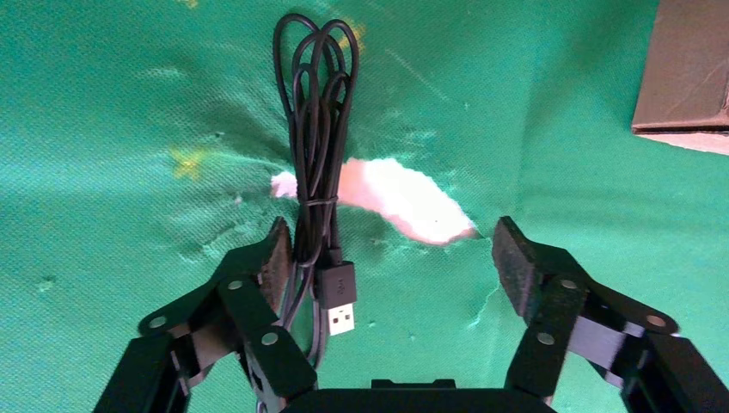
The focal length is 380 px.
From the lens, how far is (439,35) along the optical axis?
0.18 meters

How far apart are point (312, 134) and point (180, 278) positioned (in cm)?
8.3

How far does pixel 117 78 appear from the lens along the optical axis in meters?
0.14

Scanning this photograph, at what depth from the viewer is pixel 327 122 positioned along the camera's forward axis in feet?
0.51

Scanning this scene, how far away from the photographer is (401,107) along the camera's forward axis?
0.585 ft

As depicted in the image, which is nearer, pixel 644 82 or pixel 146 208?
pixel 146 208

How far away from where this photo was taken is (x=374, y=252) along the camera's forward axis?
0.19 m

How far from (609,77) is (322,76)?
0.17 meters

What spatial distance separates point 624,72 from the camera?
0.21m

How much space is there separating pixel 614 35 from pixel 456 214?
13.5cm

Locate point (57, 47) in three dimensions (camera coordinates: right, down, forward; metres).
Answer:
(-0.111, -0.059, 0.134)

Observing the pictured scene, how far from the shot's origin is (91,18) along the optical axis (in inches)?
5.30

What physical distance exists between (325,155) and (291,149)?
0.01 meters

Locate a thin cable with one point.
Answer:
[316, 120]

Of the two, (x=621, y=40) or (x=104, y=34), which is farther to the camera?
(x=621, y=40)

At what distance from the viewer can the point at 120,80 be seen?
0.461 ft

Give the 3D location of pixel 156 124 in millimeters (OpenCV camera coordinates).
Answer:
(-83, -34, 147)
